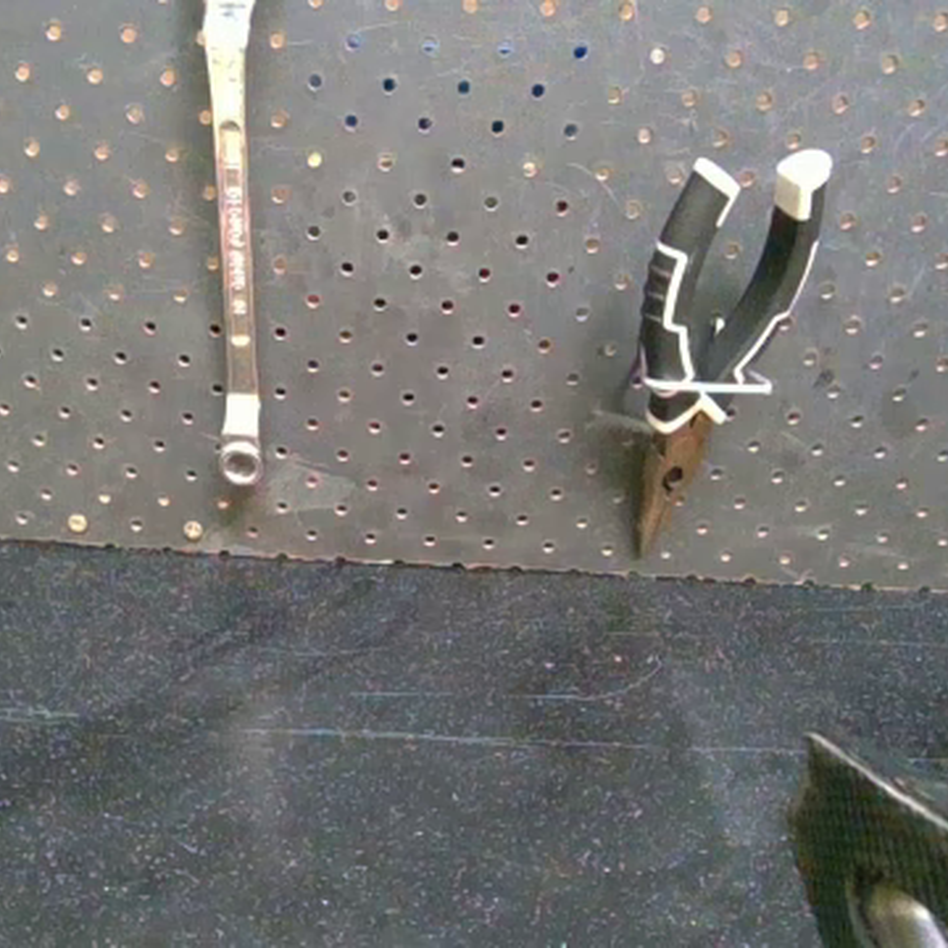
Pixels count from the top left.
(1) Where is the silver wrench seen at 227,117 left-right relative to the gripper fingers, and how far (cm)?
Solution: 5.9 centimeters to the left
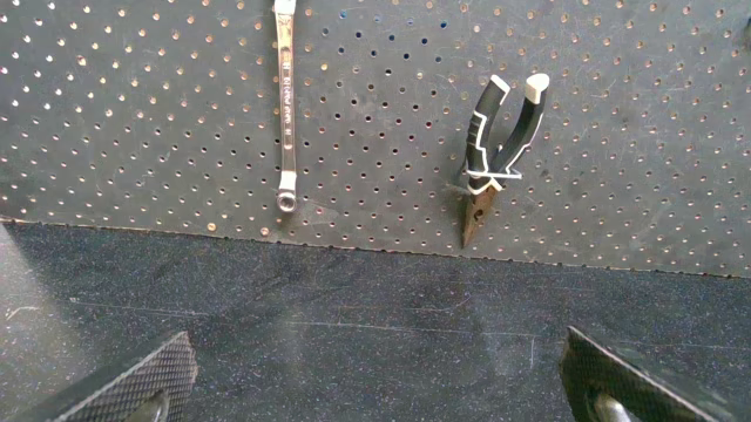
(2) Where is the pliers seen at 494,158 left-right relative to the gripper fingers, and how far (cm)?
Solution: 9.2 centimeters to the right
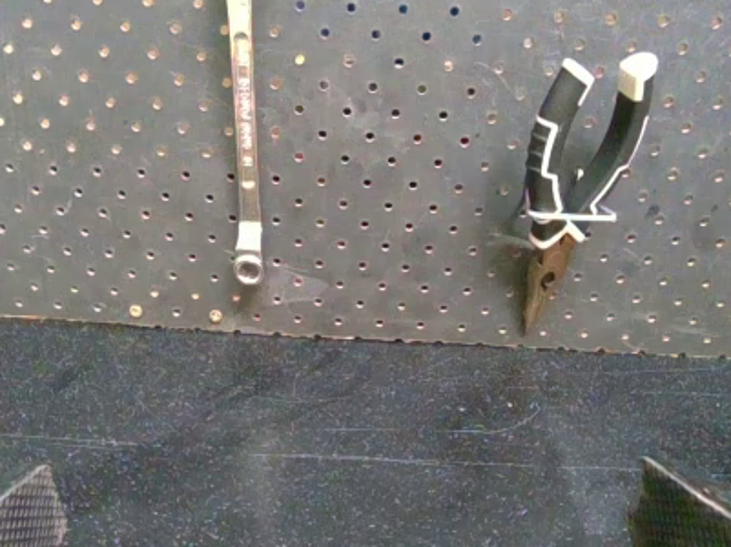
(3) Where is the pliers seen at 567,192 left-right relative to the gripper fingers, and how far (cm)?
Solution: 11.4 centimeters to the right
